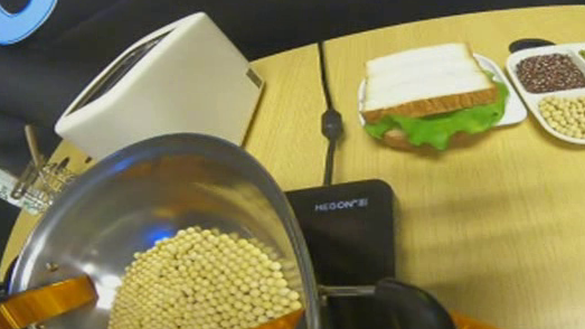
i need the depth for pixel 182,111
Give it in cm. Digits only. 28.1
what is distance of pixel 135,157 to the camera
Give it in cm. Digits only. 22.0
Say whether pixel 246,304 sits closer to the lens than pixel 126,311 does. Yep
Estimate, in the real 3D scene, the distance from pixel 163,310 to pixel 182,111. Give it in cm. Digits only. 18.1
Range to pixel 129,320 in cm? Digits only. 20.6
